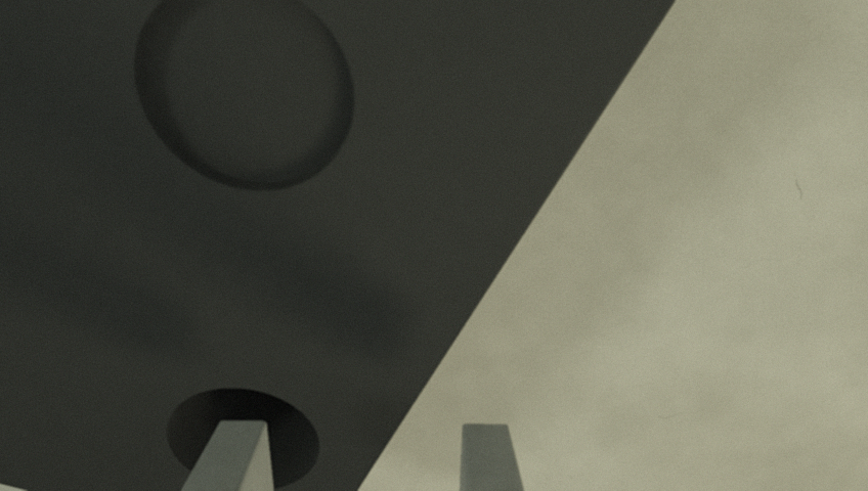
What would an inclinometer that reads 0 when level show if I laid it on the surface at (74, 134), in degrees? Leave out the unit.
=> 0
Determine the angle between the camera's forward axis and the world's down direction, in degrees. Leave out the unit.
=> 31
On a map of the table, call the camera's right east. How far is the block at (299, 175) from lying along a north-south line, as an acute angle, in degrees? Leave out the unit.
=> 27
